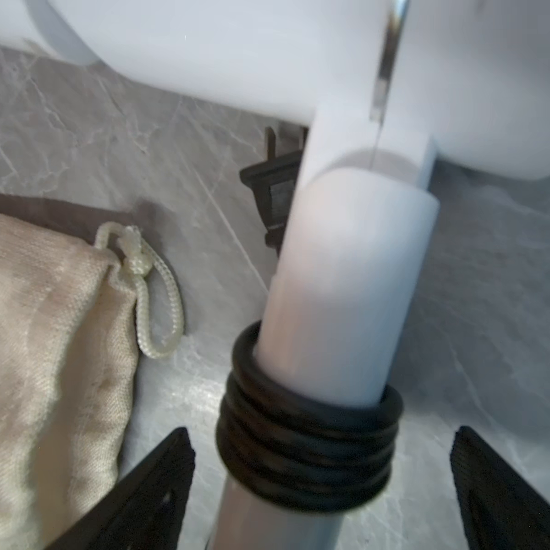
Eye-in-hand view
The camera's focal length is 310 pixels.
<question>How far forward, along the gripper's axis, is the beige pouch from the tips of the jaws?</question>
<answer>~2.0 cm</answer>
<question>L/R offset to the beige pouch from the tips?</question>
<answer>Left by 10.7 cm</answer>
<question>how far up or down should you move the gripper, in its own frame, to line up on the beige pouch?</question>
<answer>Up by 1.6 cm</answer>
